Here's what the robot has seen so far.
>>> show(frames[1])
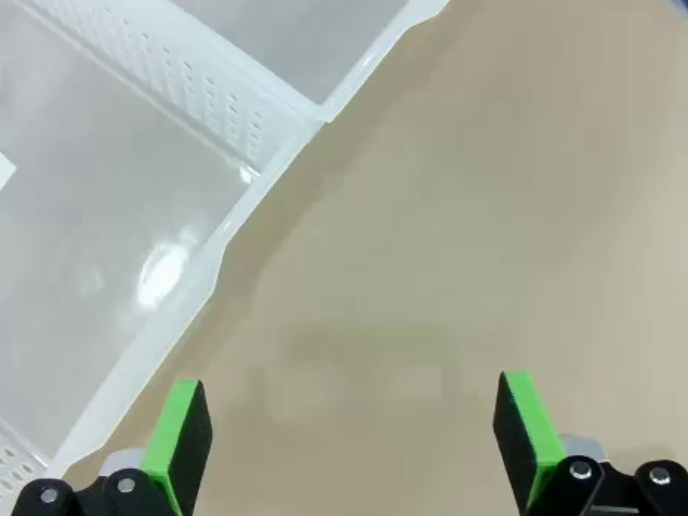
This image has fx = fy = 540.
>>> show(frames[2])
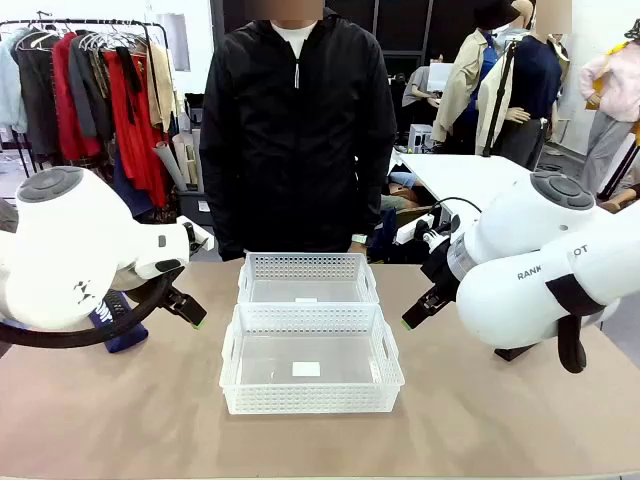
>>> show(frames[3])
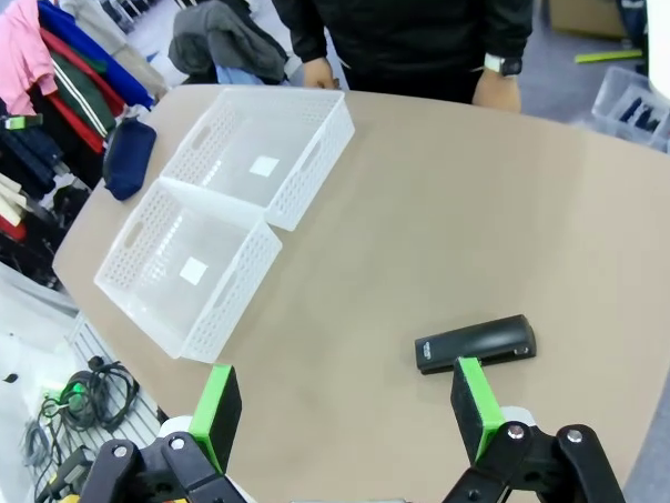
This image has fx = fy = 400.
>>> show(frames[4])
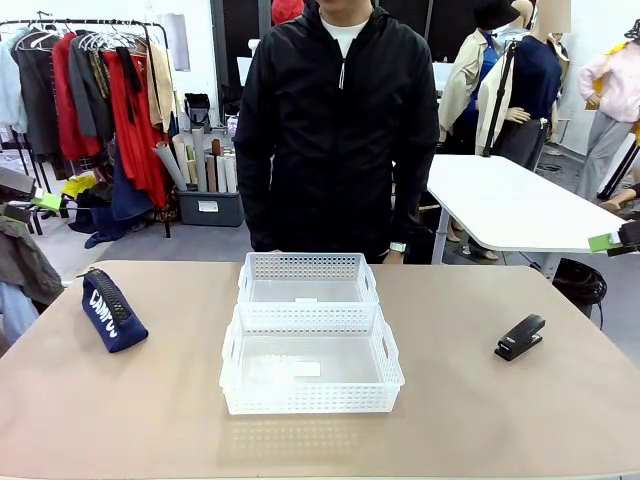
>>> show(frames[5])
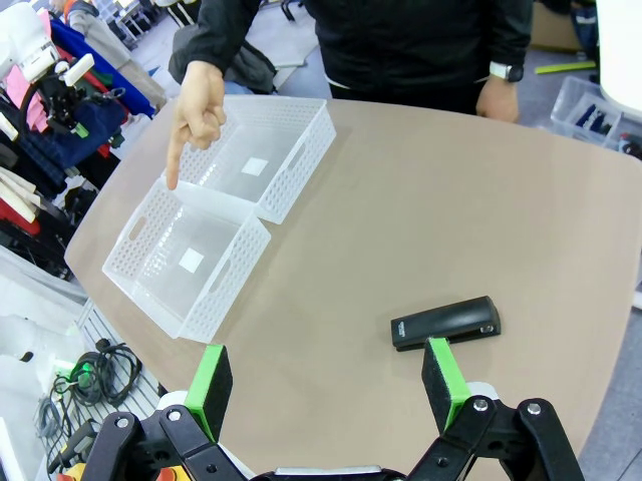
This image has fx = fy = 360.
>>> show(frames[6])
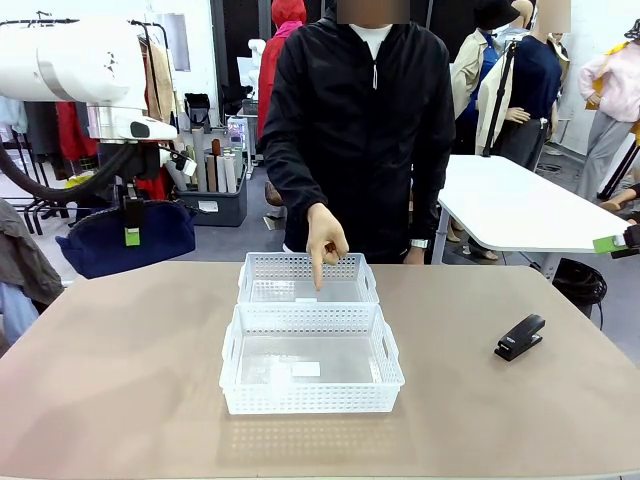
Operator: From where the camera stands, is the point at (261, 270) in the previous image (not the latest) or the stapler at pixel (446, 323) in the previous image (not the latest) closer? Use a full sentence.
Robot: Depth-wise, of the point at (261, 270) in the previous image (not the latest) and the stapler at pixel (446, 323) in the previous image (not the latest), the nearer is the stapler at pixel (446, 323) in the previous image (not the latest).
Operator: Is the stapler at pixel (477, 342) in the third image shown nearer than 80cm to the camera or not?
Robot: Yes
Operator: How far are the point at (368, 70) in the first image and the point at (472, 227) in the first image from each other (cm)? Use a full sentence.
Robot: Going straight from the point at (368, 70) in the first image to the point at (472, 227) in the first image covers 11.2cm.
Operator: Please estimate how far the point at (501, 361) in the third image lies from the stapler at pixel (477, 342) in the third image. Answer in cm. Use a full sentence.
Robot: The Euclidean distance from the point at (501, 361) in the third image to the stapler at pixel (477, 342) in the third image measures 4.6cm.
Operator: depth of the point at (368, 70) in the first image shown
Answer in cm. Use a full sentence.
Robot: From the lens, the point at (368, 70) in the first image shown is about 20.0cm away.
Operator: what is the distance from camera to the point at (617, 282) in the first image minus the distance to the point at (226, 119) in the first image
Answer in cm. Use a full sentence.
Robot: The depth offset of the point at (617, 282) in the first image relative to the point at (226, 119) in the first image is 5.7cm.
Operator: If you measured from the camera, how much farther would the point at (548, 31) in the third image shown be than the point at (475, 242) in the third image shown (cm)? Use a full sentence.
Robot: The distance from the camera to the point at (548, 31) in the third image shown exceeds that to the point at (475, 242) in the third image shown by 132.9cm.
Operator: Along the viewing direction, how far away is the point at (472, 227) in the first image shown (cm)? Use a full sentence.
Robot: The estimated depth of the point at (472, 227) in the first image shown from the camera is 27.8cm.
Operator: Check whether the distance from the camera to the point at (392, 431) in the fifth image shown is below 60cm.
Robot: Yes
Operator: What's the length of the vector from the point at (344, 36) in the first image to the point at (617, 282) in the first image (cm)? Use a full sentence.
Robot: The point at (344, 36) in the first image and the point at (617, 282) in the first image sit about 21.0cm from each other.
